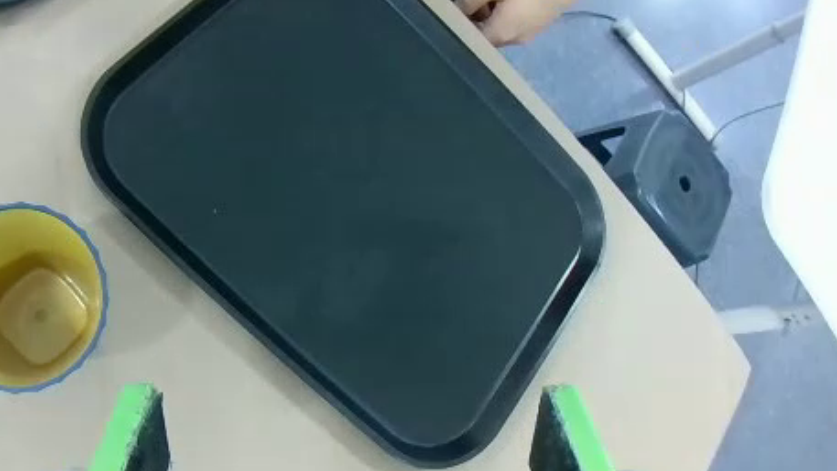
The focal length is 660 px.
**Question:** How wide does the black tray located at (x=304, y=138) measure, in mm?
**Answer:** 345 mm

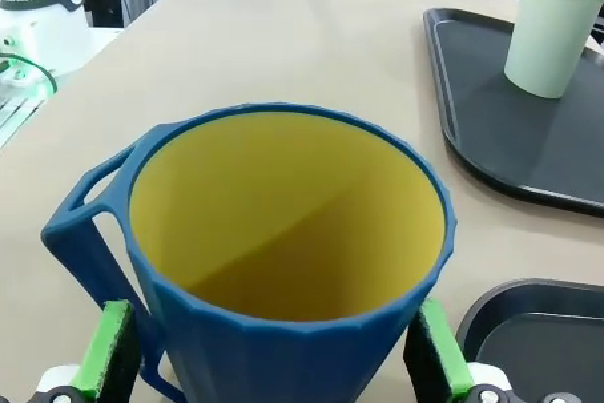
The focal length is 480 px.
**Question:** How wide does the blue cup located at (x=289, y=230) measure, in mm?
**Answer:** 81 mm

